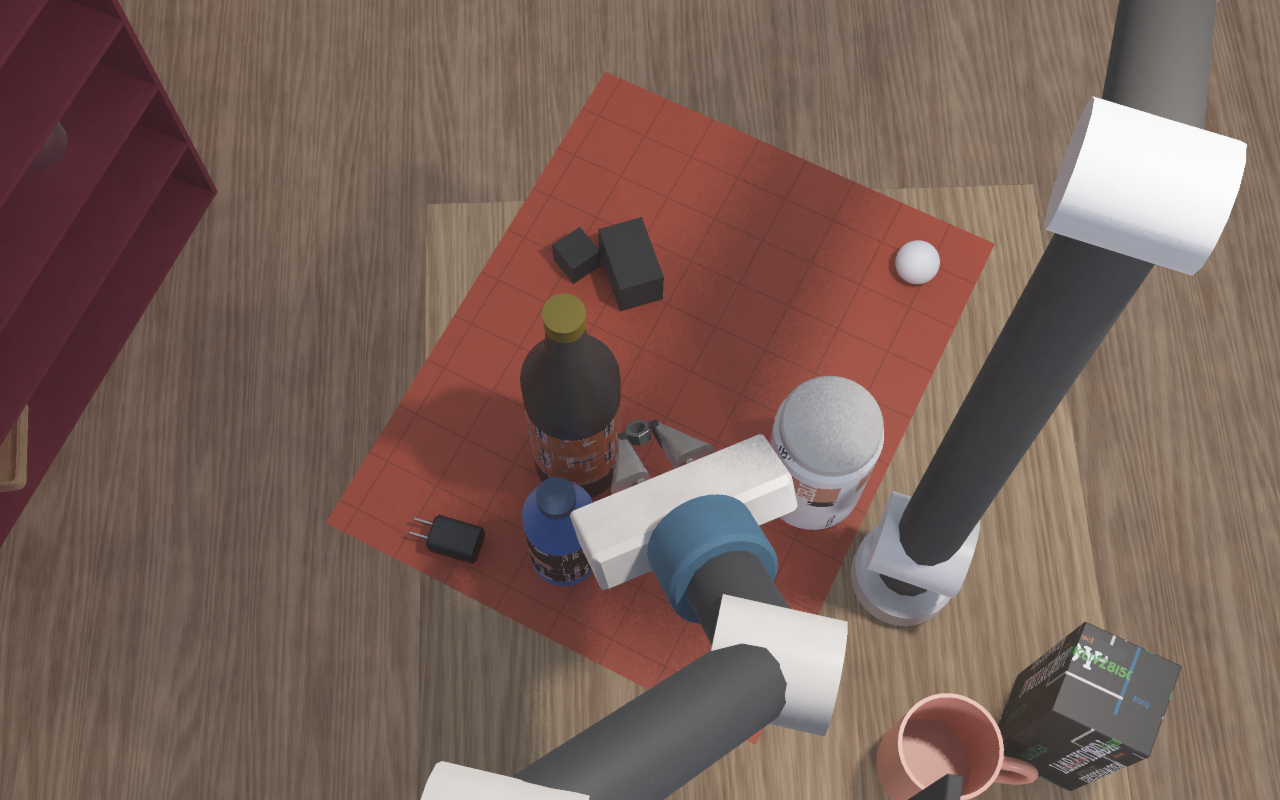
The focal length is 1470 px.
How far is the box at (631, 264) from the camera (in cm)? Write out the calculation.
Actual size ≈ 7.4 cm
Endpoints: (617, 224), (645, 303)
Size in pixels = √((645 - 617)² + (303 - 224)²) = 84 px
Distance = focal length · actual size / size in pixels = 1470 · 7.4 / 84 = 129.5 cm
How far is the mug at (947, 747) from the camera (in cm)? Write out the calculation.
Actual size ≈ 10.1 cm
Endpoints: (877, 767), (1000, 733)
Size in pixels = √((1000 - 877)² + (767 - 733)²) = 128 px
Distance = focal length · actual size / size in pixels = 1470 · 10.1 / 128 = 116.0 cm
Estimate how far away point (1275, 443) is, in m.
2.214
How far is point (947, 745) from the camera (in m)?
1.193
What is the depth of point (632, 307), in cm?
133.8
